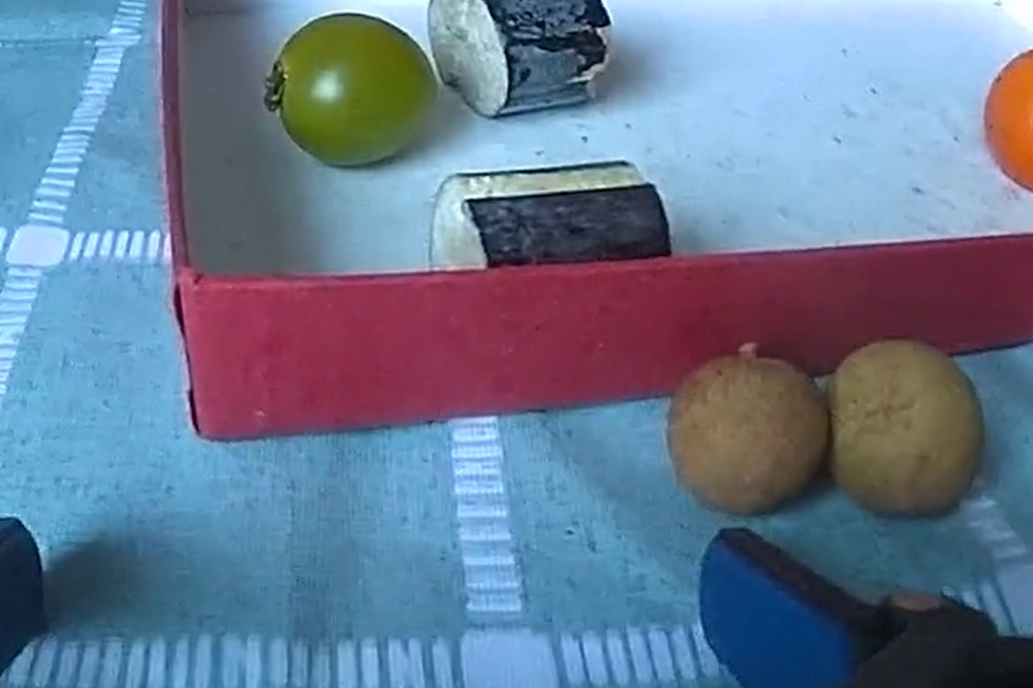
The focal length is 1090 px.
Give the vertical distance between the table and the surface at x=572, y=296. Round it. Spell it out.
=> Three centimetres
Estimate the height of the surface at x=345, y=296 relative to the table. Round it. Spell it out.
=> Three centimetres
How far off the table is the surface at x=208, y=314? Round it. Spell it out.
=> Three centimetres
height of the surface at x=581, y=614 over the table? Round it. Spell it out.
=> Zero centimetres
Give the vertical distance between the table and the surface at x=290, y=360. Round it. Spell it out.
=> Two centimetres
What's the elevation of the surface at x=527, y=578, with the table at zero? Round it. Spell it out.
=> Zero centimetres
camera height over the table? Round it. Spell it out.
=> Thirteen centimetres
